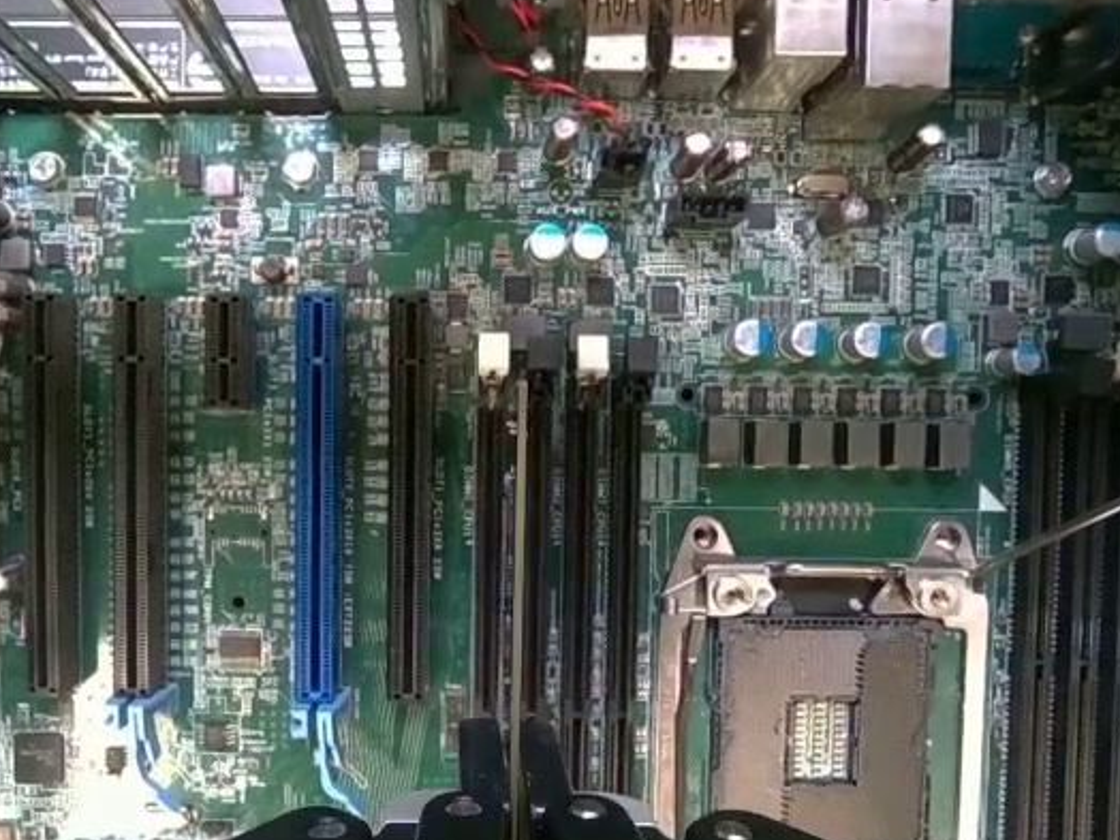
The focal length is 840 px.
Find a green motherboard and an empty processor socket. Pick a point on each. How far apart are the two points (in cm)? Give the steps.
Green motherboard: at (255, 223), depth ≈ 19.2 cm
Empty processor socket: at (817, 717), depth ≈ 19.4 cm
Gap in the image plane ≈ 17.3 cm
Depth gap = 19.4 − 19.2 = 0.2 cm
Total distance = √(gap in the image plane² + depth gap²) = √(17.3² + 0.2²) = 17.3 cm
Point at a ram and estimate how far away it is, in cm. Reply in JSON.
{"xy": [518, 543], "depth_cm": 18.4}
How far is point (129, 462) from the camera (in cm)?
18.7
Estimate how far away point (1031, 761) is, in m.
0.194
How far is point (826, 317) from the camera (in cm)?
19.2
